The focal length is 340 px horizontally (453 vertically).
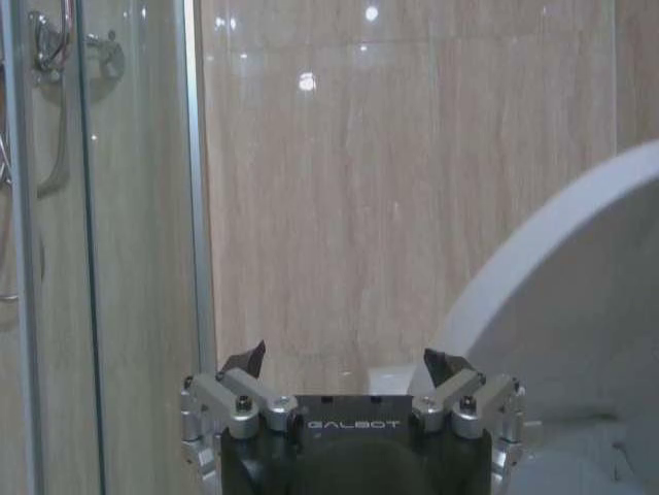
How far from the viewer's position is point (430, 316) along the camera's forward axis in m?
0.87

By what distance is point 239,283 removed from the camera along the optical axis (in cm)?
86.9

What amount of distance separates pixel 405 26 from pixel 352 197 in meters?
0.36

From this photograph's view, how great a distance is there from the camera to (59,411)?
1.462 ft

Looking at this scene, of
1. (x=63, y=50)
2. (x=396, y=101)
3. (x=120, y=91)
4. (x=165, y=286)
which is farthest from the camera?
(x=396, y=101)

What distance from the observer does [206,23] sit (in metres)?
0.88

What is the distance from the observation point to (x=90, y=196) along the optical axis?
1.604ft

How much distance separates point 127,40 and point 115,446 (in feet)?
1.65

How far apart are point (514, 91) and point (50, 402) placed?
1.04 metres

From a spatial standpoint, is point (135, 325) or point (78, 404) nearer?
point (78, 404)

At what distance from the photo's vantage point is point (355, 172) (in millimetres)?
862

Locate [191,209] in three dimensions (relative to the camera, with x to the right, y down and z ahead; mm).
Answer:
(-352, -81, 837)

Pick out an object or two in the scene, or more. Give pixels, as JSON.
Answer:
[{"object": "lid", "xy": [556, 288]}]

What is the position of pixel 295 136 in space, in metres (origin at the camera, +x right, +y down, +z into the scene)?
(-0.096, -0.225, 0.866)

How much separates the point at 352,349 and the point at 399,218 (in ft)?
0.92

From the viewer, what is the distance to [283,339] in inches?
34.09

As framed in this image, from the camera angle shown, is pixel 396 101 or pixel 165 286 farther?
pixel 396 101

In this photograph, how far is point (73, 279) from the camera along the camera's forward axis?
463 millimetres
